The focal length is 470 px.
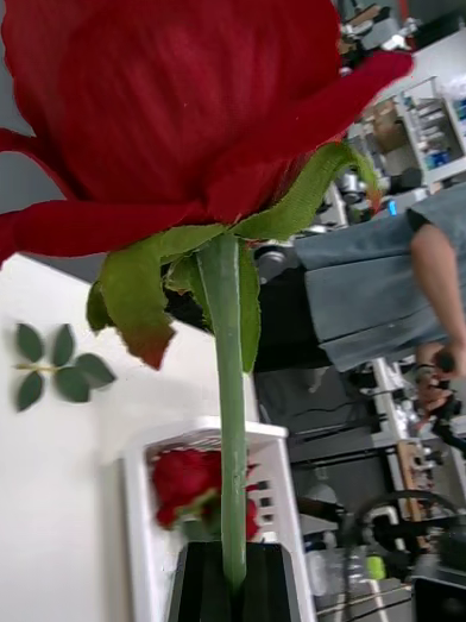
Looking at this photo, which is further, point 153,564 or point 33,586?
point 153,564

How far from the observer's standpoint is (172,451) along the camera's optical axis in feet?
1.898

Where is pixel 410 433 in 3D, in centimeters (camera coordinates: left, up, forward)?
(-105.3, -72.8, 272.6)

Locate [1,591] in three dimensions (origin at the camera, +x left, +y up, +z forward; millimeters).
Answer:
(198, -241, 390)

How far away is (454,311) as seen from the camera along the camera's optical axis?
1067 mm

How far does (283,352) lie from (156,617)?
0.907m

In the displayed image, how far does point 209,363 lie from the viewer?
2.768 ft

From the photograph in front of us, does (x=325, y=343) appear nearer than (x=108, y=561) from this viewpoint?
No

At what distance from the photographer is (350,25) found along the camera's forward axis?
3.530m

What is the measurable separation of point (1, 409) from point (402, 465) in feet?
8.151

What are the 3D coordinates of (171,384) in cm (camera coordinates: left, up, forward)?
(9.4, -11.4, 71.6)

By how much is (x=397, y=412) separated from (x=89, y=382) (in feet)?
7.919

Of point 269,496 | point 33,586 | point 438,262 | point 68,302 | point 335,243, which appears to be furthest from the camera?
point 335,243

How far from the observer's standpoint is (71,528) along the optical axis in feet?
1.550

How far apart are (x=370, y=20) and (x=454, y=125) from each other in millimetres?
3047

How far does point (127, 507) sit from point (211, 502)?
11.5cm

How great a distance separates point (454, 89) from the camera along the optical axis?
590.6cm

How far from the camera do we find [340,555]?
29.03 inches

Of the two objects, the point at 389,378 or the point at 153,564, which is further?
the point at 389,378

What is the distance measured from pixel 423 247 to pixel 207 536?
2.618 feet

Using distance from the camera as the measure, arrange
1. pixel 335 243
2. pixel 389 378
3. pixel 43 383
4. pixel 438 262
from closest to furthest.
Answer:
1. pixel 43 383
2. pixel 438 262
3. pixel 335 243
4. pixel 389 378

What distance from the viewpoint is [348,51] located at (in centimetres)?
346.9

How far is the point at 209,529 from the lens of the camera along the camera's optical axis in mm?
614
